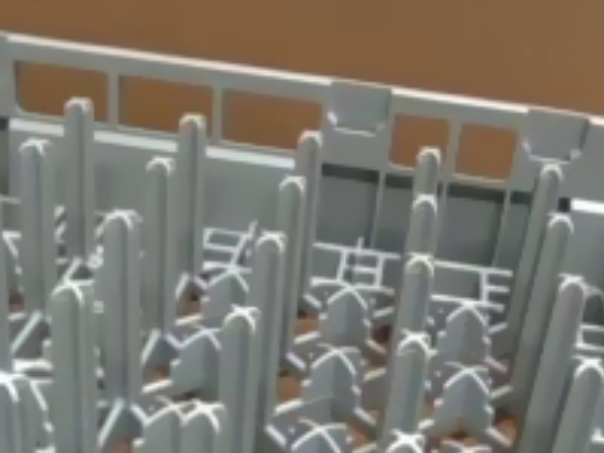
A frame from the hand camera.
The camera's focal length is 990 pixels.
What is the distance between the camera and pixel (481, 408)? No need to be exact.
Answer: 381 mm.
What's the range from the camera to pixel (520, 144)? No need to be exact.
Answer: 480 mm.
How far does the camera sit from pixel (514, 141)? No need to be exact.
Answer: 485 mm.
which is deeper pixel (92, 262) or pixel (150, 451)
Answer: Pixel (92, 262).
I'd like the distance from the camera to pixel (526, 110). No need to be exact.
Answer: 473 mm.
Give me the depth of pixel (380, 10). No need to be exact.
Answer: 575 mm.
